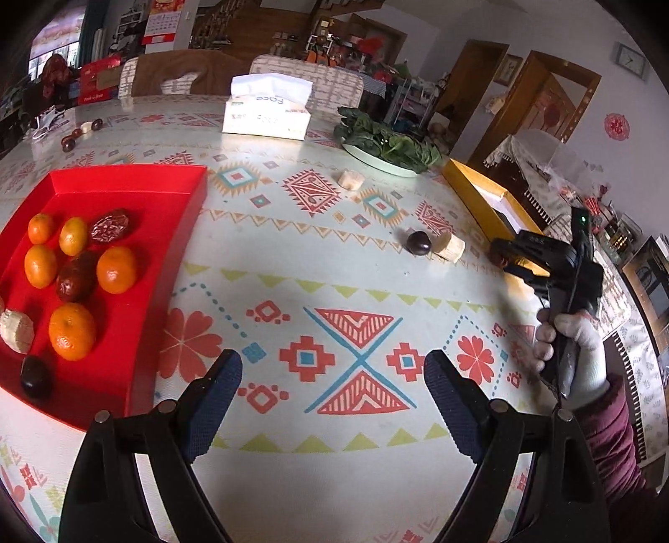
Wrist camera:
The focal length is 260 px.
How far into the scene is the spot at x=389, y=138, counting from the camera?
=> Approximately 387 mm.
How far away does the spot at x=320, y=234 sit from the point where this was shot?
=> Approximately 249 mm.
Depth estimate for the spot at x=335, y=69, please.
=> Approximately 676 mm.
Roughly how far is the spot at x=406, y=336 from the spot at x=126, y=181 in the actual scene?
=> Approximately 317 mm.
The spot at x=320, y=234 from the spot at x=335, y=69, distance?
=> Approximately 820 mm.
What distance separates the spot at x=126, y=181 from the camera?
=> Approximately 189 mm.
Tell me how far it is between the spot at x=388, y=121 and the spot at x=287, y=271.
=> Approximately 4045 mm.
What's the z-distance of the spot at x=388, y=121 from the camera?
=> Approximately 3313 mm.
